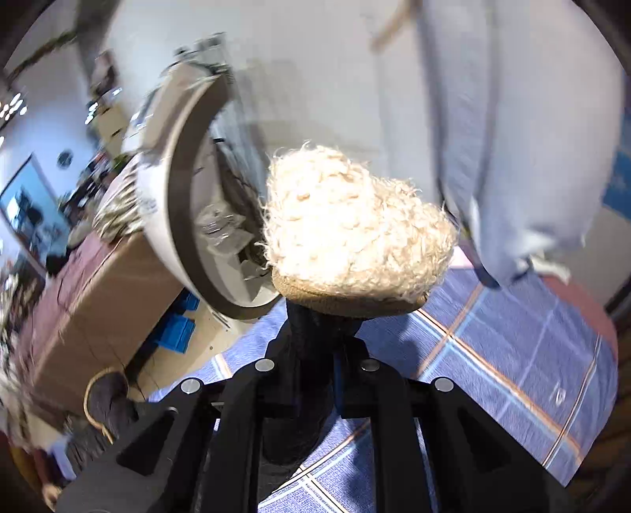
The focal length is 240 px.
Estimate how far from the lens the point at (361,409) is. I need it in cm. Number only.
6.4
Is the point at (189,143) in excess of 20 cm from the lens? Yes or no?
Yes
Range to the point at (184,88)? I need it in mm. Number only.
438
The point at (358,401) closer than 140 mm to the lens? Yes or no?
Yes
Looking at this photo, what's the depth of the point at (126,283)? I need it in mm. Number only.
877
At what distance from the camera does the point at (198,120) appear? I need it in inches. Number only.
19.5
